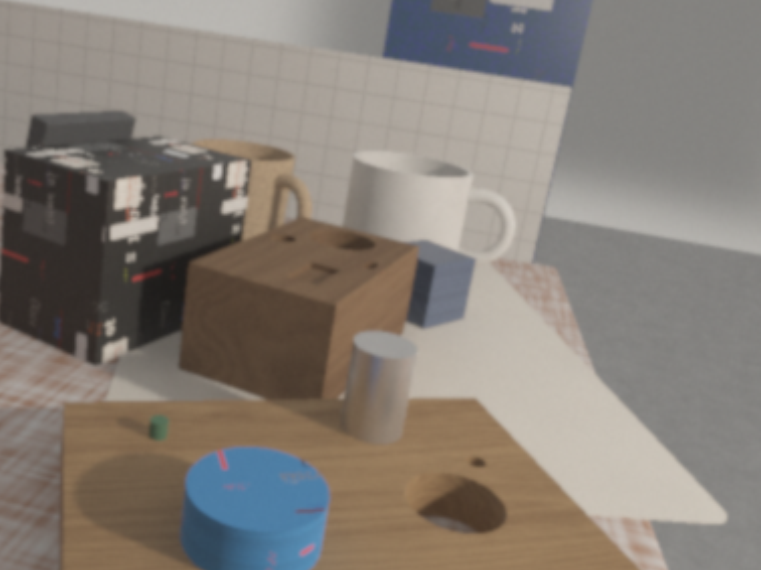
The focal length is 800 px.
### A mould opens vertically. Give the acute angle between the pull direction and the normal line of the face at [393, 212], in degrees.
90

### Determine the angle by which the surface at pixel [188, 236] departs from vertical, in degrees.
0

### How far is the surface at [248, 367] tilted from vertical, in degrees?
0

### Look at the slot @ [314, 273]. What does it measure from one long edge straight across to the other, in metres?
0.016

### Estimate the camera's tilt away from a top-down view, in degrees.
72

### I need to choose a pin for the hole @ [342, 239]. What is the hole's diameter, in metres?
0.038

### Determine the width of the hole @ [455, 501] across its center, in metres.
0.036

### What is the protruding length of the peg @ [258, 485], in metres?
0.018

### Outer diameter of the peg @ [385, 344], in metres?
0.025

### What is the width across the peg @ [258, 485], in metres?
0.043

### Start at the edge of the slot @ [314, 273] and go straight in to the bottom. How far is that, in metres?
0.003

